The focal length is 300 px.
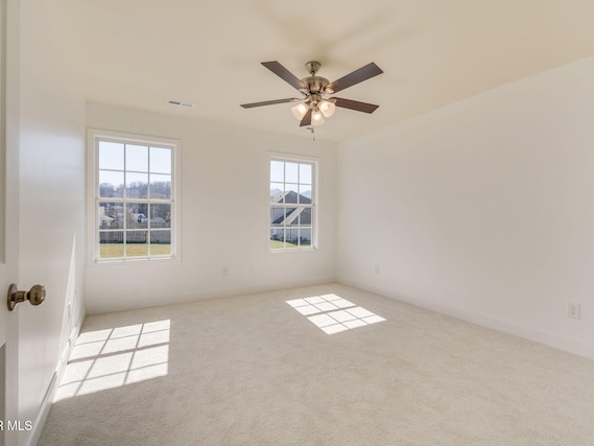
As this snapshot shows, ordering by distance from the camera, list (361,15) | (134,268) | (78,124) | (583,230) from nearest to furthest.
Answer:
(361,15)
(583,230)
(78,124)
(134,268)

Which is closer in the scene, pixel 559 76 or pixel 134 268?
pixel 559 76

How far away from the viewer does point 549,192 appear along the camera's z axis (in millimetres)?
2645

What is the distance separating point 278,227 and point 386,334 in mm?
2569

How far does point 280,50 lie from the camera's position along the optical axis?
2473 millimetres

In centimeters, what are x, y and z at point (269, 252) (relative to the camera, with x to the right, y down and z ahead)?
(-42, 47, 479)

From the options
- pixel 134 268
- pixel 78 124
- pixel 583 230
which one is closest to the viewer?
pixel 583 230

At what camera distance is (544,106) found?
2.67 metres

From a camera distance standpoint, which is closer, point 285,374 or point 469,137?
point 285,374

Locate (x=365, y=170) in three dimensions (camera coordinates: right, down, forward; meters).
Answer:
(1.13, -0.85, 4.76)

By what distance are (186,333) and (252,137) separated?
115 inches

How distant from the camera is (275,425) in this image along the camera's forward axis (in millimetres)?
1723

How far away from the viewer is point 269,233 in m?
4.80

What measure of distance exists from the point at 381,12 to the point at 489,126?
1.90m

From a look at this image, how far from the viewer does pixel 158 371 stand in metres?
2.34

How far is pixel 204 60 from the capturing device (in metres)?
2.69

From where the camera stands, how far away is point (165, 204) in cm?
417

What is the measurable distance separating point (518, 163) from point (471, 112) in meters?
0.81

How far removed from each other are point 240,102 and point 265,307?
101 inches

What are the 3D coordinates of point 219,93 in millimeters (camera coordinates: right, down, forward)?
(-852, -1444, 3356)

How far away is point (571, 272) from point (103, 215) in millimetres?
5064

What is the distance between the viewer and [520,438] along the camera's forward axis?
1.56m

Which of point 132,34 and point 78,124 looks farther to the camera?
point 78,124
